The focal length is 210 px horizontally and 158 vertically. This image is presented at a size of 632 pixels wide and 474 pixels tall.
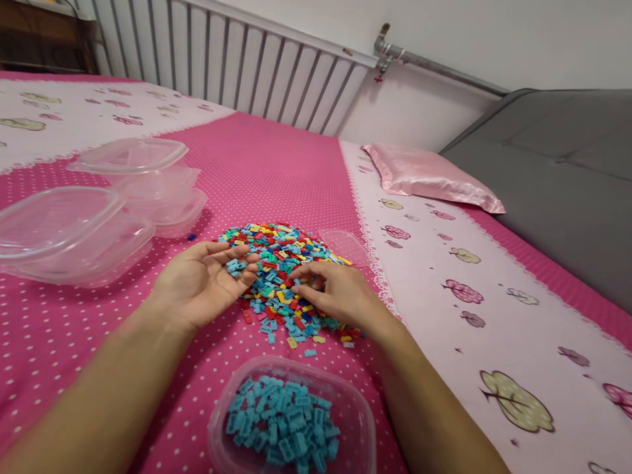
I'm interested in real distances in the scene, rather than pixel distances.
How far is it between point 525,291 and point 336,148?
113.0cm

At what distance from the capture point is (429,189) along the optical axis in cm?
89.8

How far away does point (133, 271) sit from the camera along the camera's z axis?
9.37 inches

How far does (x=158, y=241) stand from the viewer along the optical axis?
292 mm

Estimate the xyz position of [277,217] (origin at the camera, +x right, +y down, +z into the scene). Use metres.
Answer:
(-0.086, -0.056, 0.449)

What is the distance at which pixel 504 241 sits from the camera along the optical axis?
2.485ft

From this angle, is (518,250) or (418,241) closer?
(418,241)

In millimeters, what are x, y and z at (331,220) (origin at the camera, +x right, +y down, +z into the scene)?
(36, -53, 521)

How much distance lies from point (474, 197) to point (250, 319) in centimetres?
102.8

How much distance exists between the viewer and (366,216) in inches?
24.15

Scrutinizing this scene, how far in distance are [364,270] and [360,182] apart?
0.590 meters

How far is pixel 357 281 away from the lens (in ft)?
0.755

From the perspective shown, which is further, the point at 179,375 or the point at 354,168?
the point at 354,168

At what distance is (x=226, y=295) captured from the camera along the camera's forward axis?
0.197 metres

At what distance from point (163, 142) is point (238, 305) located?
0.301m

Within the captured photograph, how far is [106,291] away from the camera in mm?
211

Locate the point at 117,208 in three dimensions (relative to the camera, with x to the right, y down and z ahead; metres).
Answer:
(-0.204, -0.039, 0.190)

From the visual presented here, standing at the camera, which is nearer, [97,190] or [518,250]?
[97,190]

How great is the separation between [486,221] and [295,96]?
139.9cm

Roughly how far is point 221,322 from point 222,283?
71 millimetres

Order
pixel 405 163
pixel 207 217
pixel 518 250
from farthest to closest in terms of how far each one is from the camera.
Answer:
pixel 405 163
pixel 518 250
pixel 207 217

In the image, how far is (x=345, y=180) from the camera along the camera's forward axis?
809 millimetres

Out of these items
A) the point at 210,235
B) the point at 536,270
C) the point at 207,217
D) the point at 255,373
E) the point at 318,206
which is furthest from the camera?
the point at 536,270
